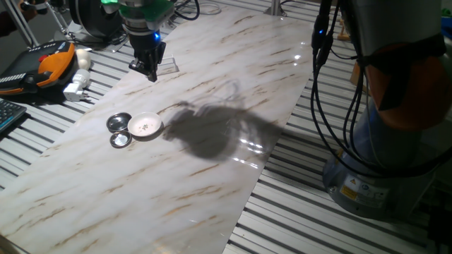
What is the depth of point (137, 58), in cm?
79.2
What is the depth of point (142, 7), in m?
0.695
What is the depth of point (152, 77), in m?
0.874
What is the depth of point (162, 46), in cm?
85.4
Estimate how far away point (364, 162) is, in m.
0.683
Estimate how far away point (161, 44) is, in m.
0.855
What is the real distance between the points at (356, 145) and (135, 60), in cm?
54.7
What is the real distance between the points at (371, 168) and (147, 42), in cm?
57.1
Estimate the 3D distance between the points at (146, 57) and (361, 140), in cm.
53.9
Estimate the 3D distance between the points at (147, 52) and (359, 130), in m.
0.529
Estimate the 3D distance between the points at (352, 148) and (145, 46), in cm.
52.4
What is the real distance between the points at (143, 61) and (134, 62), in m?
0.022
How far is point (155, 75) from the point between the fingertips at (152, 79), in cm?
2.0
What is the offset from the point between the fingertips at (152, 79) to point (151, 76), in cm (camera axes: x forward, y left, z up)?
-2.5, -0.2, 0.4
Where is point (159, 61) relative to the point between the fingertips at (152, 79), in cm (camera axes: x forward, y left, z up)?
-2.9, -2.4, 4.3
